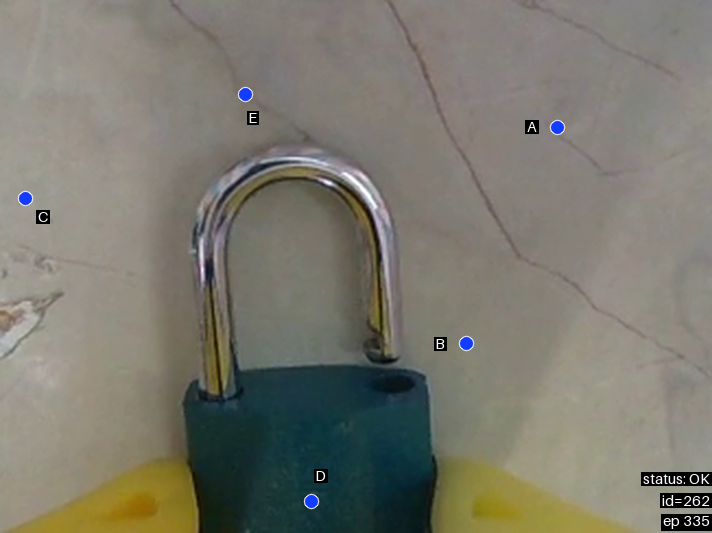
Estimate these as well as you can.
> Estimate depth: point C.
Roughly 8.6 centimetres.
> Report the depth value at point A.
Maybe 8.8 centimetres.
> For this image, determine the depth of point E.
Maybe 8.5 centimetres.
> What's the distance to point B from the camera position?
9.3 centimetres or so.
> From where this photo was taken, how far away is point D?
Approximately 8.4 centimetres.
